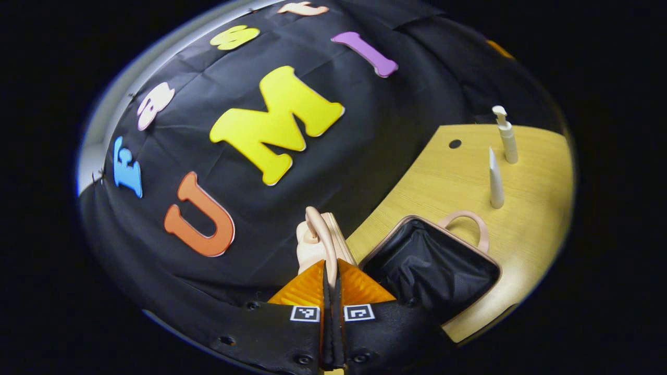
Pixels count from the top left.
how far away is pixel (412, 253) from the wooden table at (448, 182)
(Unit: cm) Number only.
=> 26.5
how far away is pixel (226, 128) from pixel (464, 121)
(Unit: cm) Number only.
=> 97.7
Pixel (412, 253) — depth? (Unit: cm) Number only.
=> 34.4
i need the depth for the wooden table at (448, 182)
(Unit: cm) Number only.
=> 41.3
